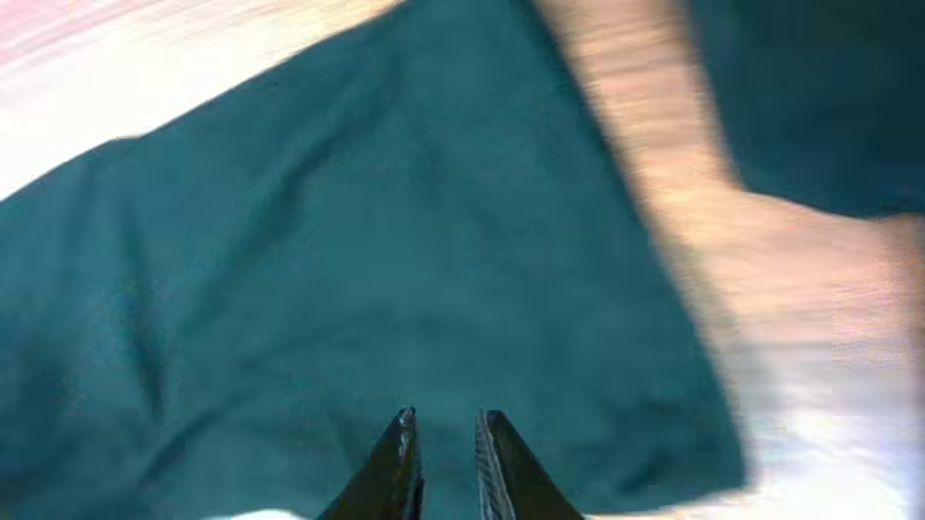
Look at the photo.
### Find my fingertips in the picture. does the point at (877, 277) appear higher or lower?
Higher

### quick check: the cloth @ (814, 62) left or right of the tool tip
Right

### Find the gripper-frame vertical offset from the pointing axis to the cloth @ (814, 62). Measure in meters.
Up by 0.065 m

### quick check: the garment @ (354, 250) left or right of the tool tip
Left

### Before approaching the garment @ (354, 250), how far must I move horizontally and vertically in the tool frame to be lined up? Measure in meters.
Left by 0.062 m, down by 0.039 m

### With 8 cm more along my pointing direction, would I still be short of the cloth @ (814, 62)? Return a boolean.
True

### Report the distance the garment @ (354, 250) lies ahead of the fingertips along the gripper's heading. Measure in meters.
0.181 m

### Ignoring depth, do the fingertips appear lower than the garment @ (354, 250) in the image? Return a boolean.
True

